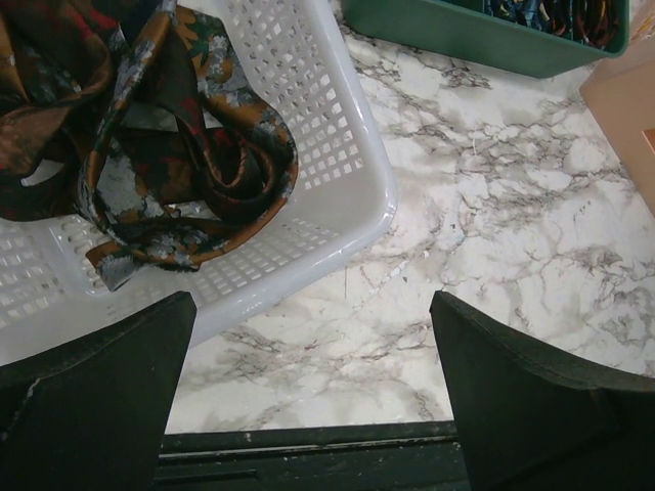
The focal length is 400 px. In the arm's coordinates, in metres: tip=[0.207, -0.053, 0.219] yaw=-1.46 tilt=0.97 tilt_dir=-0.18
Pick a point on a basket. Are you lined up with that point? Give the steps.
Basket: at (55, 301)
Going straight down, the gripper lands at: (253, 286)
Gap right in the picture ≈ -0.125 m
Gap up in the picture ≈ -0.013 m
Picture right, in the arm's axes = (cos(yaw), sin(yaw)) = (cos(-1.46), sin(-1.46)) = (0.111, -0.994)
Picture up, in the arm's axes = (-sin(yaw), cos(yaw)) = (0.994, 0.111)
Move = gap right × picture right + gap up × picture up = -0.125 × (0.111, -0.994) + (-0.013) × (0.994, 0.111) = (-0.027, 0.123) m
New position = tip + move = (0.207, -0.053) + (-0.027, 0.123) = (0.180, 0.070) m
Length of the move = √((-0.027)² + 0.123²) = 0.126 m
Lined up (within 0.02 m)? 0.126 ≥ 0.02, so no
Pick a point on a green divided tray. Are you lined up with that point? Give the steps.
Green divided tray: at (455, 28)
Going straight down, the gripper lands at: (253, 286)
Gap right in the picture ≈ 0.195 m
Gap up in the picture ≈ 0.232 m
Picture right, in the arm's axes = (cos(yaw), sin(yaw)) = (cos(-1.46), sin(-1.46)) = (0.111, -0.994)
Picture up, in the arm's axes = (-sin(yaw), cos(yaw)) = (0.994, 0.111)
Move = gap right × picture right + gap up × picture up = 0.195 × (0.111, -0.994) + 0.232 × (0.994, 0.111) = (0.252, -0.168) m
New position = tip + move = (0.207, -0.053) + (0.252, -0.168) = (0.459, -0.221) m
Length of the move = √(0.252² + (-0.168)²) = 0.303 m
Lined up (within 0.02 m)? 0.303 ≥ 0.02, so no
